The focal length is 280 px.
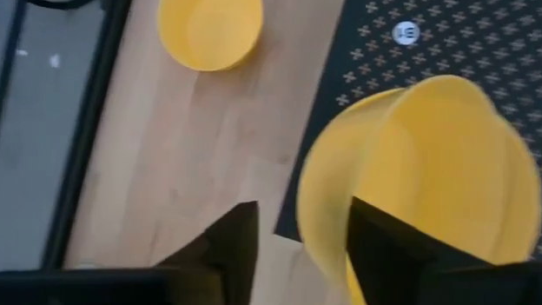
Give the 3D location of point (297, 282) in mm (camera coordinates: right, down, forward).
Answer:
(33, 163, 349)

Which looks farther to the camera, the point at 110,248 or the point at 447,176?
the point at 110,248

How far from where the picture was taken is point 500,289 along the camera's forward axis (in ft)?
0.13

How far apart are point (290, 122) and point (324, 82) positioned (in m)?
0.16

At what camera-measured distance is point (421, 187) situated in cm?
14.8

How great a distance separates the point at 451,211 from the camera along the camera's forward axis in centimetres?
13.9

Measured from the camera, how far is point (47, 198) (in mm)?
431

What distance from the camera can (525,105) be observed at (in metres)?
0.18

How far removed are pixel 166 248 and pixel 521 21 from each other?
1.346 feet

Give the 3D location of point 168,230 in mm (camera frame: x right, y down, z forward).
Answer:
(-134, 103, 367)

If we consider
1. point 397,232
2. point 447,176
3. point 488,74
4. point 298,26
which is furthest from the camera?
point 298,26

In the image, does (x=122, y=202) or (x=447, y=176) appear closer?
(x=447, y=176)

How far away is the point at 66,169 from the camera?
36.2cm

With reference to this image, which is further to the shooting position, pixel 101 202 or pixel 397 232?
pixel 101 202

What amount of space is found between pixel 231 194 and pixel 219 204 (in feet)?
0.07

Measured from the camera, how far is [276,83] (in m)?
0.35

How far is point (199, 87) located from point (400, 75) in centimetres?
25.1

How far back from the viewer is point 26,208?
1.437 feet

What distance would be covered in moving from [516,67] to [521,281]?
19.8cm

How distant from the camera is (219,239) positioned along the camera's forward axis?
70 mm

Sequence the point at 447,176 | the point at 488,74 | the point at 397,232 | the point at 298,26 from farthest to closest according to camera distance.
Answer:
the point at 298,26 → the point at 488,74 → the point at 447,176 → the point at 397,232

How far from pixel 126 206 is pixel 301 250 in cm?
23.8

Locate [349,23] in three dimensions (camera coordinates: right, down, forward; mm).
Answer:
(53, -86, 188)
